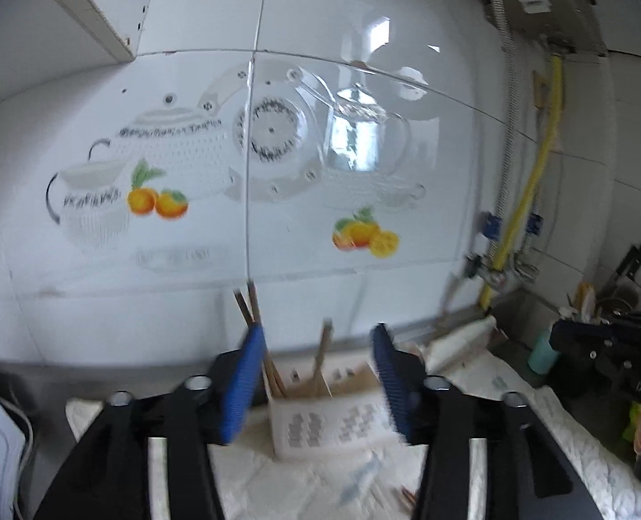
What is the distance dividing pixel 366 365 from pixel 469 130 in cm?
37.2

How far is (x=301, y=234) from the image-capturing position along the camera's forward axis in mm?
308

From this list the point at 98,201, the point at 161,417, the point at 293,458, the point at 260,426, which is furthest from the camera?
the point at 260,426

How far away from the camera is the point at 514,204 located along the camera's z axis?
1.450ft

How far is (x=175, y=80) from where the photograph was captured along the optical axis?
0.645 ft

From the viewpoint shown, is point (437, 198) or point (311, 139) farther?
point (437, 198)

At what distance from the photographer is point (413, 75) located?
0.926 feet

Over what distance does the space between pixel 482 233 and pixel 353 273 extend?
268mm

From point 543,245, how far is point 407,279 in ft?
1.436

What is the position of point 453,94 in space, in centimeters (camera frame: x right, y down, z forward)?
(19.2, -23.7, 31.3)

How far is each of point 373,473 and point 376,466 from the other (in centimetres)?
1.3

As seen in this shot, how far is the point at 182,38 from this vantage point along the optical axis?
17.9 cm

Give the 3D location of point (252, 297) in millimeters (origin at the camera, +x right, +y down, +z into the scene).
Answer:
(-68, 38, 270)

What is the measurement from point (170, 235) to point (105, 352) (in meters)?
0.189

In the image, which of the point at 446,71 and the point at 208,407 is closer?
the point at 208,407

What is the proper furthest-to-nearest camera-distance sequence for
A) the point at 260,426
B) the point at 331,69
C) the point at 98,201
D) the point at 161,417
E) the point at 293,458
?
the point at 260,426
the point at 293,458
the point at 331,69
the point at 98,201
the point at 161,417

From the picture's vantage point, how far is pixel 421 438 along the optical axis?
6.2cm

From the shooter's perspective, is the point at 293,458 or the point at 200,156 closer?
the point at 200,156

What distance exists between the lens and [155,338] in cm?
28.3

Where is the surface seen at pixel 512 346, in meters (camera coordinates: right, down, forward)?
(0.471, 0.213, 0.534)

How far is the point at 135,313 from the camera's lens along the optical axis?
263 mm

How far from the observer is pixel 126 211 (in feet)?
0.735

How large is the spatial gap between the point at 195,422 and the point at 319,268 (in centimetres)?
27.7
